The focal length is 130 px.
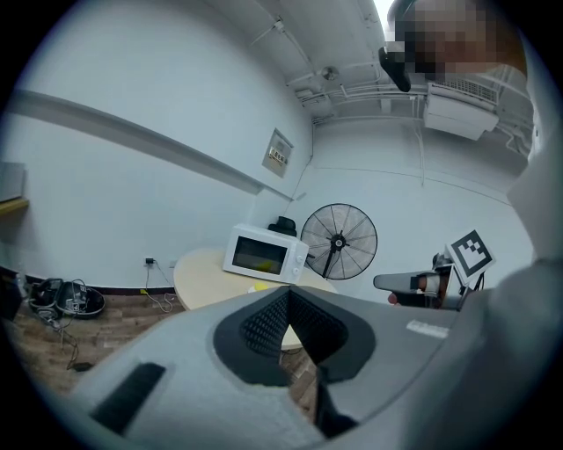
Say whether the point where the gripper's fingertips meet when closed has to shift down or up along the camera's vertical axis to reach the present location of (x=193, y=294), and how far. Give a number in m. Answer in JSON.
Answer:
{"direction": "down", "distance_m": 0.215}

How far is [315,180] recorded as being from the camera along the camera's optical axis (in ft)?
6.93

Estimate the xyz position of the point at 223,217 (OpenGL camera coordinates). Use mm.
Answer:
(-715, 70, -1469)

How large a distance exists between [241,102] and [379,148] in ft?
6.30

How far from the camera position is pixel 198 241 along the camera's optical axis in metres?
1.29

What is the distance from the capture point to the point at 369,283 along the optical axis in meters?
1.44

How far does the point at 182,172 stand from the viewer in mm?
1021

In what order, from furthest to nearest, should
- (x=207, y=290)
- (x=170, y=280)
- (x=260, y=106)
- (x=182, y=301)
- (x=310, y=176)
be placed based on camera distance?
(x=310, y=176) > (x=260, y=106) > (x=170, y=280) > (x=207, y=290) > (x=182, y=301)

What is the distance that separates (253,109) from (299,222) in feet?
5.57

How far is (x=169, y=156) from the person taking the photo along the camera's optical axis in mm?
888

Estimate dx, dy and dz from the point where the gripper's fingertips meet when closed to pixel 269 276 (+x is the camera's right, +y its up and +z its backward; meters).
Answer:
(-0.090, -0.245, -0.604)

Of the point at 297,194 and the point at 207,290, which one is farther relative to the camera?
the point at 297,194

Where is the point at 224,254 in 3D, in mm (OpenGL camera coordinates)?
(-433, -226, -906)

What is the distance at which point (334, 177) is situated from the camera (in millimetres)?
1928

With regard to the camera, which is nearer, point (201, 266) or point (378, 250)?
point (201, 266)

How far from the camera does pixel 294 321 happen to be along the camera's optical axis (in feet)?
0.32

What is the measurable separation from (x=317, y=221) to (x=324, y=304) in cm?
131.2

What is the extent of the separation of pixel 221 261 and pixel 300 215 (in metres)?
1.58

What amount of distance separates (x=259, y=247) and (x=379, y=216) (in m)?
1.60

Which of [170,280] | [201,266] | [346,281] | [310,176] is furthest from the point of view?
[310,176]

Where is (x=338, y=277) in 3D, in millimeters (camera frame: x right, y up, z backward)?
(566, -567, -1285)

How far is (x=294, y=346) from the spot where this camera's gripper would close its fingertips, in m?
0.40

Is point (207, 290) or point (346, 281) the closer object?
point (207, 290)

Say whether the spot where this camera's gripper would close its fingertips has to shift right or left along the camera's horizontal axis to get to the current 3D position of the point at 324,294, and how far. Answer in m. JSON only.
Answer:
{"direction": "right", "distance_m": 0.023}

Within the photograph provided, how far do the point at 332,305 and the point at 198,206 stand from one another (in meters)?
1.48

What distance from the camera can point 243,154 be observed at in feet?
4.28

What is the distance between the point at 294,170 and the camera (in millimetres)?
2041
